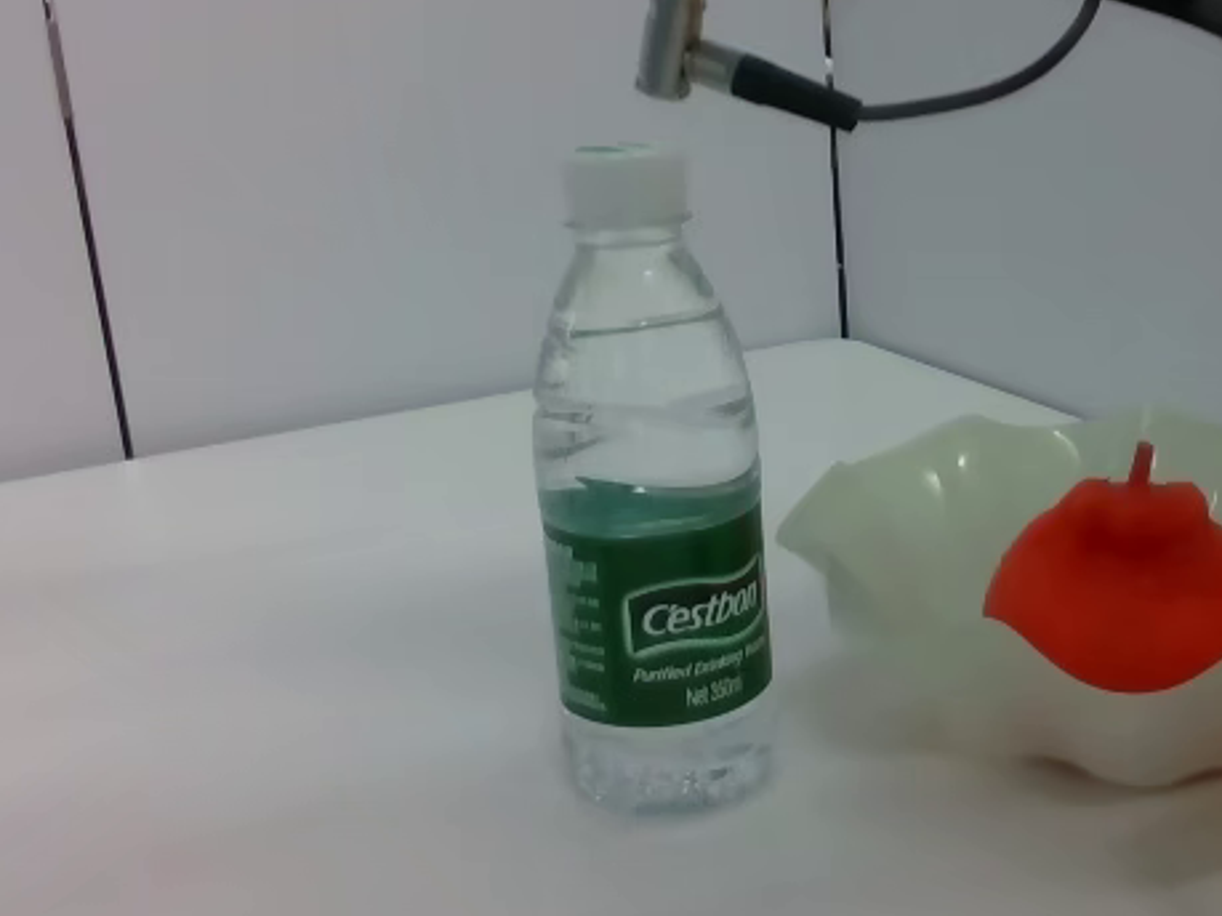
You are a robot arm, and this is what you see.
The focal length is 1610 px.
Question: Which one is more in the foreground, the bottle or the fruit plate?
Answer: the bottle

Question: What's the minimum gripper opening that fits around the bottle, in millimeters?
Answer: 57mm

Question: Distance between the fruit plate at (903, 528) and the bottle at (645, 400) please
[millimeters]
Answer: 165mm

Question: How long does the bottle measure from end to end, in millimeters?
Answer: 176mm

